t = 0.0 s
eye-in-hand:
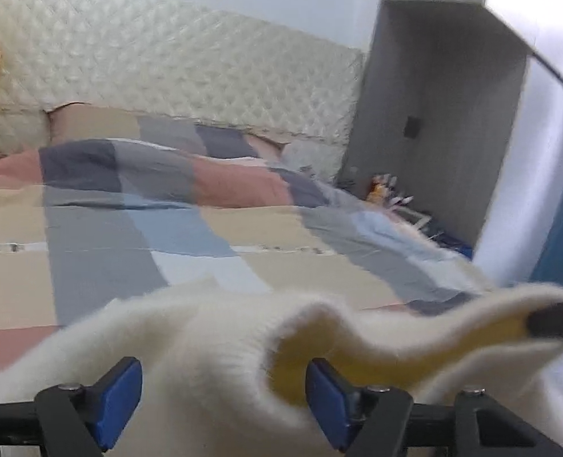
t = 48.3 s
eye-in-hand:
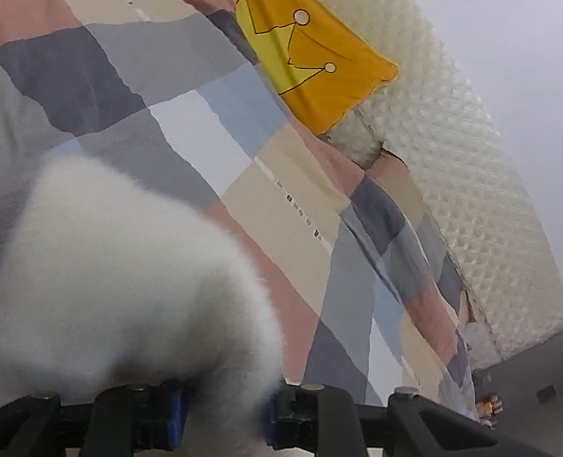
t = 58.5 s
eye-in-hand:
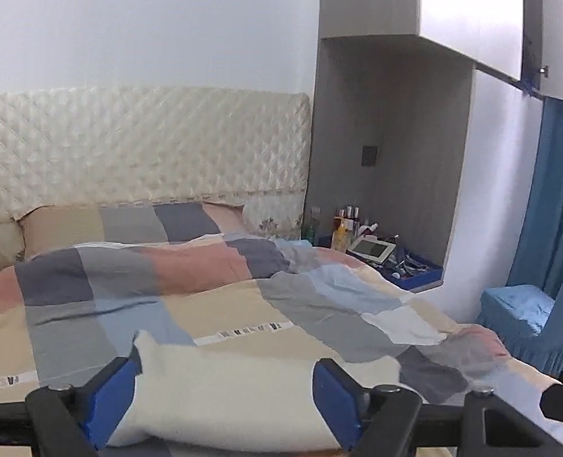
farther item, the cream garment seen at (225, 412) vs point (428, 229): point (428, 229)
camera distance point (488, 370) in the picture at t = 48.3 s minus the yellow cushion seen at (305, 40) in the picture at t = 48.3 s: 19 in
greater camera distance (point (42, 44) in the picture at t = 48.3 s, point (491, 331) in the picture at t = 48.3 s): point (491, 331) in the picture at t = 48.3 s
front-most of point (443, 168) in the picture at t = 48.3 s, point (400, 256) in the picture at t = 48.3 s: point (400, 256) in the picture at t = 48.3 s
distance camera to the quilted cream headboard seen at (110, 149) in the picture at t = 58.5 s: 49 in
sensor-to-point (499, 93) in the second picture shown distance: 53 in
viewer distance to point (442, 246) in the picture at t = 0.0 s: 61 in
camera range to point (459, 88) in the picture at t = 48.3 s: 51 in
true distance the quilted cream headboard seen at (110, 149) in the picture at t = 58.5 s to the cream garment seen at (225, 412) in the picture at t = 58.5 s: 38 in
